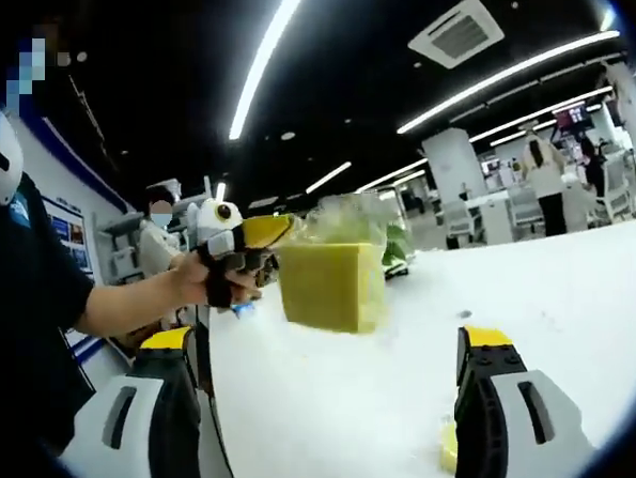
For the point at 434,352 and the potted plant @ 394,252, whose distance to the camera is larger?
potted plant @ 394,252
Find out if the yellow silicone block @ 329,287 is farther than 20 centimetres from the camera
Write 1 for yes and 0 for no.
0
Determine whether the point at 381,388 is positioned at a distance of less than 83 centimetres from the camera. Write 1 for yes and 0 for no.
1
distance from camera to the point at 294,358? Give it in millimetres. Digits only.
560
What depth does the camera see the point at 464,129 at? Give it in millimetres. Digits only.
4231
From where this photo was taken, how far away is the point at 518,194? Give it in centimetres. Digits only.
198.4
